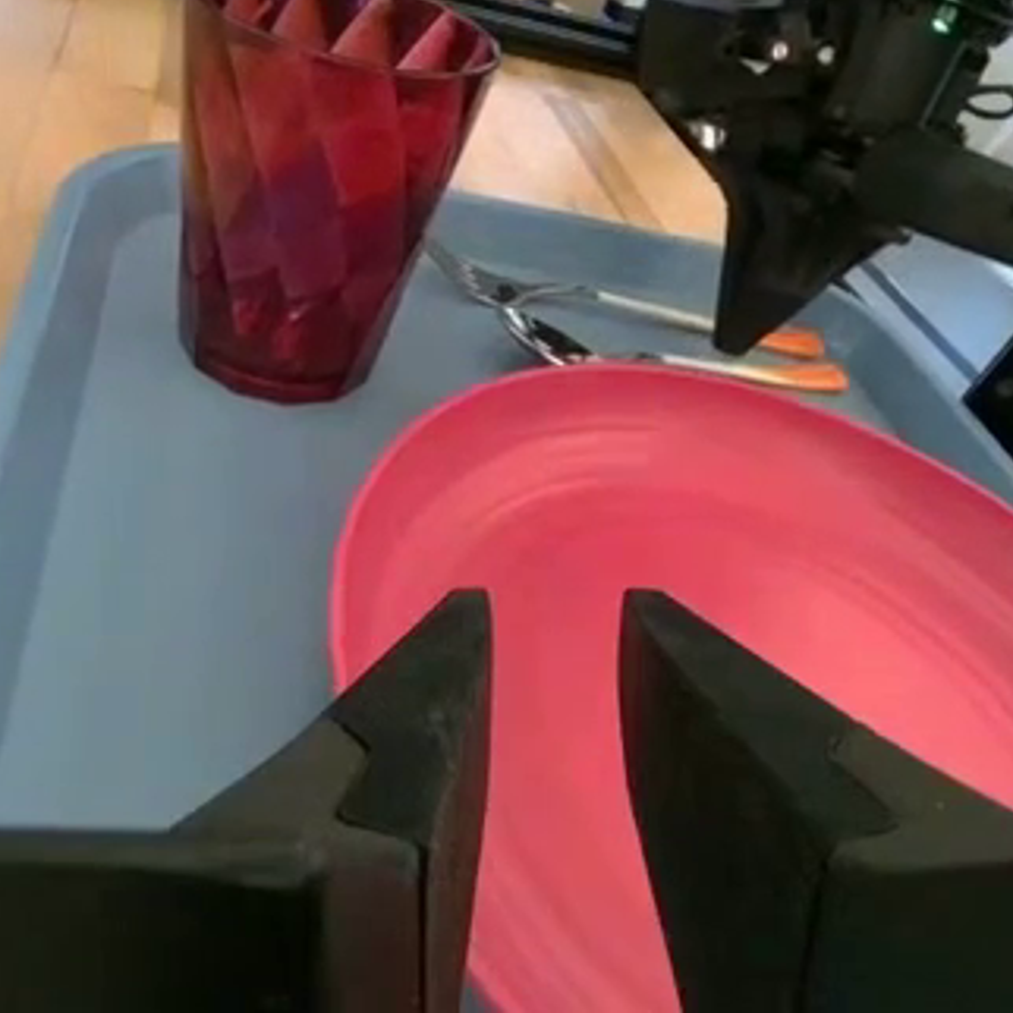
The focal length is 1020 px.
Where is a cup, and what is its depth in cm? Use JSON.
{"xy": [338, 67], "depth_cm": 25.9}
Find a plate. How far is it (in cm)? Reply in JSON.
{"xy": [596, 479], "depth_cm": 33.3}
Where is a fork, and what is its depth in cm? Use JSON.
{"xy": [486, 287], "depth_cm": 42.9}
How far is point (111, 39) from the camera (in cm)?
54.3
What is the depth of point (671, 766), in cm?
8.5
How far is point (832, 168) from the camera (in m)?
0.374
